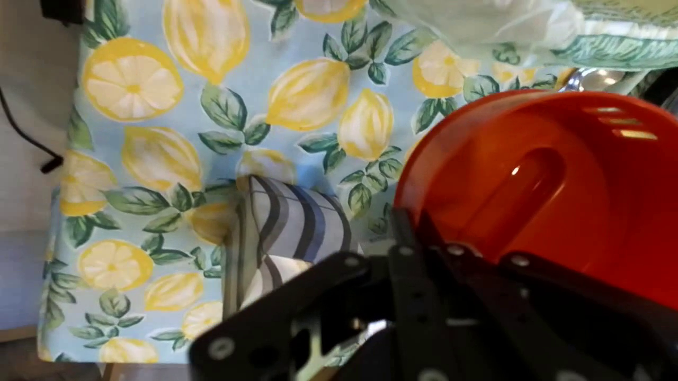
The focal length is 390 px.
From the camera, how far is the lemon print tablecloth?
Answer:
360 millimeters
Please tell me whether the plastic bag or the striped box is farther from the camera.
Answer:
The striped box
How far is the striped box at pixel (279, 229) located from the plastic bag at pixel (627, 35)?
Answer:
284 millimeters
